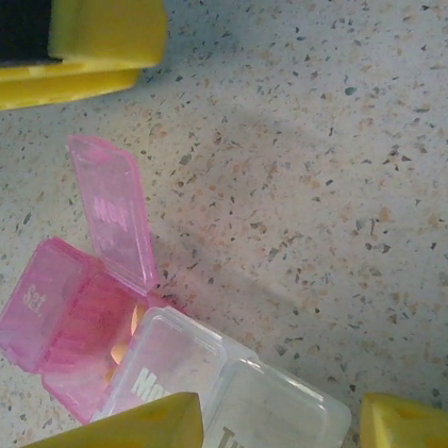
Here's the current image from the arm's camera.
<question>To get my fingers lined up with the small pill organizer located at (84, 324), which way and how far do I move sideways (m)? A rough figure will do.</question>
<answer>Looks like 0.06 m to the left.</answer>
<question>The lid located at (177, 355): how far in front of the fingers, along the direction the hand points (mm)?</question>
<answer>Around 16 mm forward.</answer>
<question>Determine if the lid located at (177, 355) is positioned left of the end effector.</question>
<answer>yes</answer>
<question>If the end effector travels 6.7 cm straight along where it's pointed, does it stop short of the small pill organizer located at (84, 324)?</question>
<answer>no</answer>
